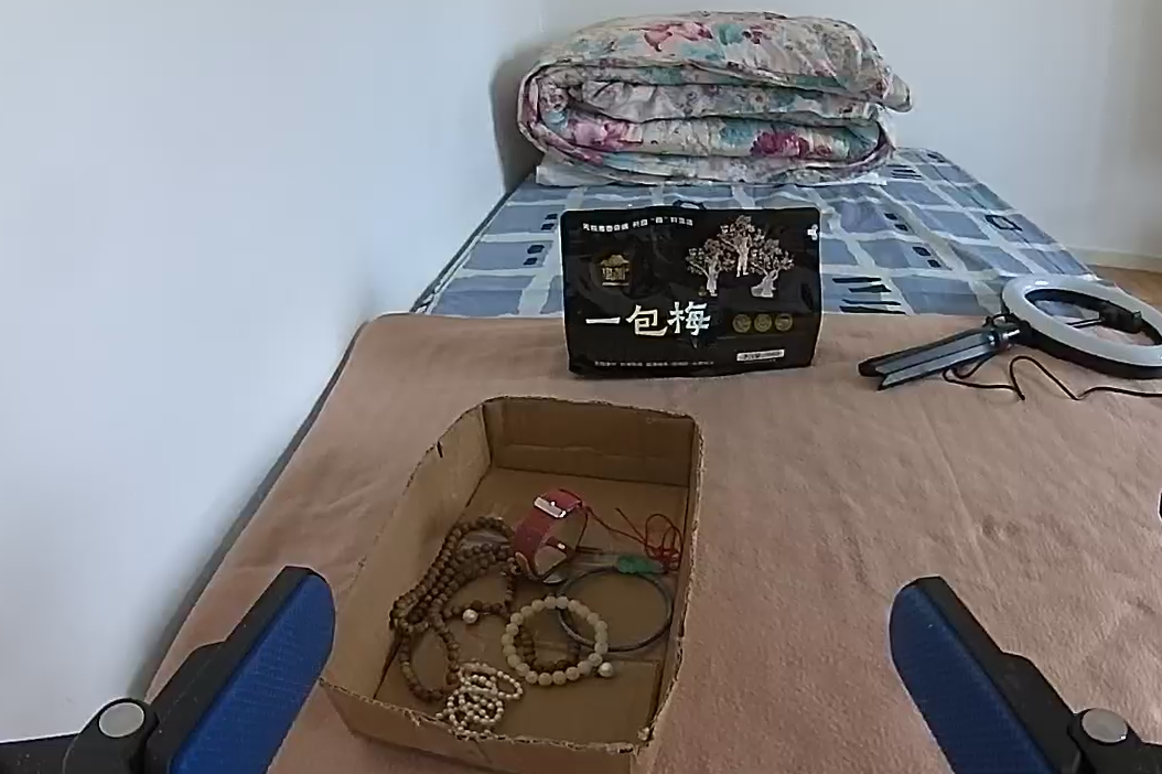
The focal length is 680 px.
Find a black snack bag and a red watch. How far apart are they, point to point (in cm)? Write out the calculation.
Black snack bag: pixel (691, 308), depth ≈ 59.8 cm
Red watch: pixel (548, 534), depth ≈ 38.2 cm
Offset across the image ≈ 18.8 cm
Depth offset = 59.8 - 38.2 = 21.6 cm
Total distance = √(offset across the image² + depth offset²) = √(18.8² + 21.6²) = 28.6 cm
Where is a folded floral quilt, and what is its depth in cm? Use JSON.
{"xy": [702, 93], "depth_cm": 115.0}
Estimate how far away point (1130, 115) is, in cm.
141.3
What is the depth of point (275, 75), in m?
0.51
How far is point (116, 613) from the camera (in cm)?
33.7
